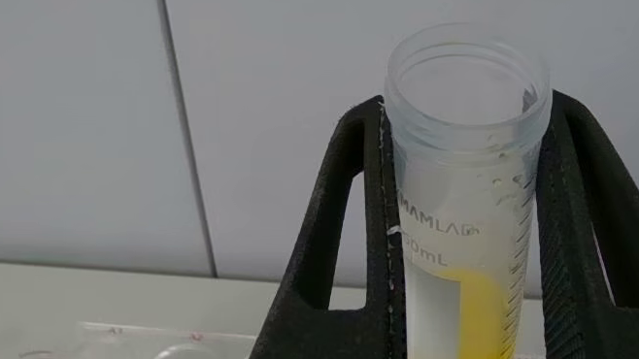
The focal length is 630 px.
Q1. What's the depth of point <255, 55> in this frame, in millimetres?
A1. 335 millimetres.

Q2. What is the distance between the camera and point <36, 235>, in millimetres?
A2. 442 millimetres.

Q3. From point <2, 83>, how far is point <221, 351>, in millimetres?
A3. 190 millimetres.

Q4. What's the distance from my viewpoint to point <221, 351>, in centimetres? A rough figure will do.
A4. 36 centimetres.

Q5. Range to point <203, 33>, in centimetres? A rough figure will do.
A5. 33 centimetres.

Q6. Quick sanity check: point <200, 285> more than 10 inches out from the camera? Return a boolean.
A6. True

